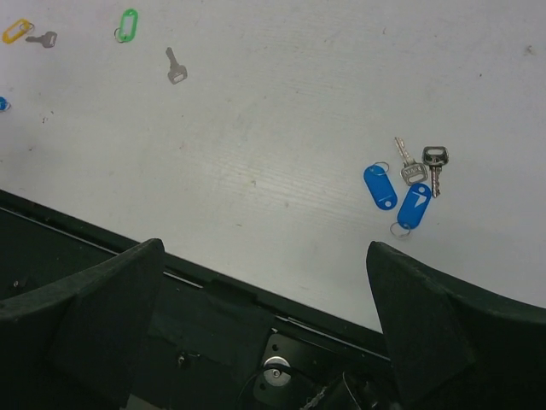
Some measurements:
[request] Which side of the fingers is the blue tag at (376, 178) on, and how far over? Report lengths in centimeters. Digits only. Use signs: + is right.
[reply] 11.1
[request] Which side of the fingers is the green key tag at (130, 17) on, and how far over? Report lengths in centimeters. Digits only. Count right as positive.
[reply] -18.6
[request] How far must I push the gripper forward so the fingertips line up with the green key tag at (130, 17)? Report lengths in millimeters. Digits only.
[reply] 395
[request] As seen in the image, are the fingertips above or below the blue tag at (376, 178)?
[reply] below
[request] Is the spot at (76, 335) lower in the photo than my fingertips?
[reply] yes
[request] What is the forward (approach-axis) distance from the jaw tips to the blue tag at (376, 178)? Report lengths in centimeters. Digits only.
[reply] 16.1
